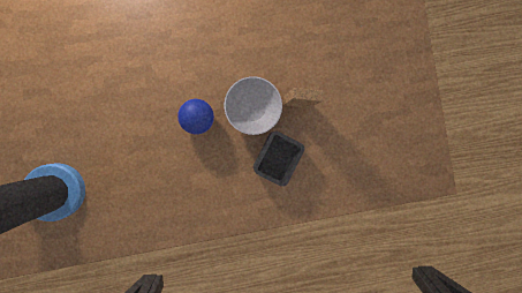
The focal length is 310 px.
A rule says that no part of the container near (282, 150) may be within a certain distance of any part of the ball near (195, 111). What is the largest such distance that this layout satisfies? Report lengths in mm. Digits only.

91

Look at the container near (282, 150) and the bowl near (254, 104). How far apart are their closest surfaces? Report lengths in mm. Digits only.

7

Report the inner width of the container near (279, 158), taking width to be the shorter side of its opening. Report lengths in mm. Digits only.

48

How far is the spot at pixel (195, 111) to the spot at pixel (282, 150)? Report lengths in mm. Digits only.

161

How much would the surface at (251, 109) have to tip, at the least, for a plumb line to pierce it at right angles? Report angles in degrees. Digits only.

0

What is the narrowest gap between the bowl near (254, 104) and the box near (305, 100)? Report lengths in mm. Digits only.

6

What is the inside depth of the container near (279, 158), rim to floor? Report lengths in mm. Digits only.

27

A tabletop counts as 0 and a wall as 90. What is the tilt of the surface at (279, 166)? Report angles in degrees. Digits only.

1

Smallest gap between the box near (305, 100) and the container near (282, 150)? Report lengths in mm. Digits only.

47

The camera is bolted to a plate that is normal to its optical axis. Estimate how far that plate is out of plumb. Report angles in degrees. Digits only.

85

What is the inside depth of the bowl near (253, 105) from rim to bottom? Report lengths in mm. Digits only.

31

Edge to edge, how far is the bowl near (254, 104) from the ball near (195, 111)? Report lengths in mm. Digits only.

19

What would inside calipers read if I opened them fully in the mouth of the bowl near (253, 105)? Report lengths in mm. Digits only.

88

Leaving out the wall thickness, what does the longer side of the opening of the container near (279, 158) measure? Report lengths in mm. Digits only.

65

